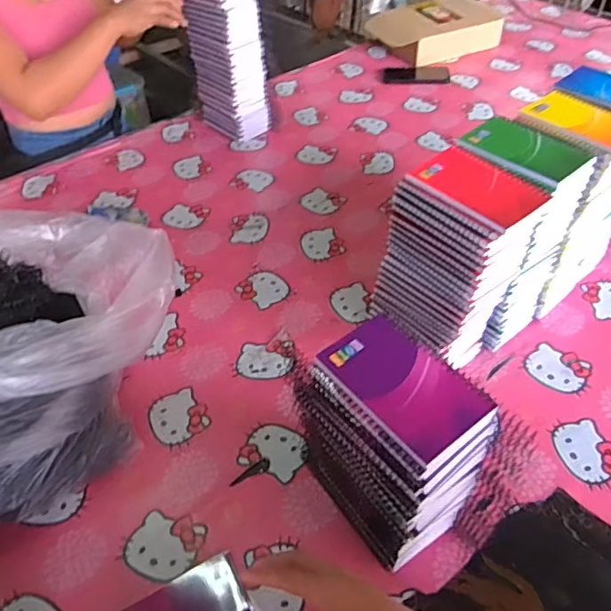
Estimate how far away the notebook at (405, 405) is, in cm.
43.7
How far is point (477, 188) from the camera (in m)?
0.56
